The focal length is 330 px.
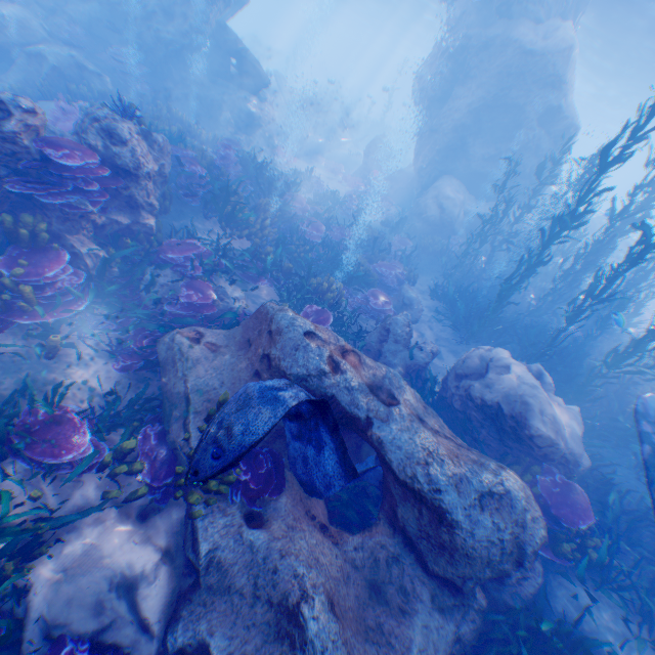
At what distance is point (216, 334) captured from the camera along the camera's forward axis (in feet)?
21.0

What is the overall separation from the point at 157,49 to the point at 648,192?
829 inches

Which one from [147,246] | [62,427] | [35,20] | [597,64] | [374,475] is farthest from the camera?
[597,64]

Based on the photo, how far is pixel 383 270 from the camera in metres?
12.9

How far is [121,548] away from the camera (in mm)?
4203

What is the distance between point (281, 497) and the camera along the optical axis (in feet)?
16.3

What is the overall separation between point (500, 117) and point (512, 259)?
8.26m

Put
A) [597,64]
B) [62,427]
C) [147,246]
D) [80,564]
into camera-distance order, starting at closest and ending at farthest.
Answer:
[80,564], [62,427], [147,246], [597,64]

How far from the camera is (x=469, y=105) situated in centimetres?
1650

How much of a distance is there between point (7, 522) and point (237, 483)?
2.79m

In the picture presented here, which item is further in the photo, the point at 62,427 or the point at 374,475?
the point at 374,475

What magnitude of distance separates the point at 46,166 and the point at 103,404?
4.18m

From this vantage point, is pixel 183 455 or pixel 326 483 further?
pixel 183 455

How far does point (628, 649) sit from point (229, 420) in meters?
7.57

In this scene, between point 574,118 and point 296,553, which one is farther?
point 574,118

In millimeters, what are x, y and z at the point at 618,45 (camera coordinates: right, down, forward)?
(18601, -18012, 20922)

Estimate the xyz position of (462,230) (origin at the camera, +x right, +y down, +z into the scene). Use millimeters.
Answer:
(7127, -5122, 17344)

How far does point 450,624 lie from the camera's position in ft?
15.1

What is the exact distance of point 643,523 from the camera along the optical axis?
749 cm

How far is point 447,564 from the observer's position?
4492 mm

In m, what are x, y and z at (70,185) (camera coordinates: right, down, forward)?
(-4.60, -2.53, 5.86)

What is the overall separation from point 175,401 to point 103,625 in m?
2.86

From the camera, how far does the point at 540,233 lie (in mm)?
9867
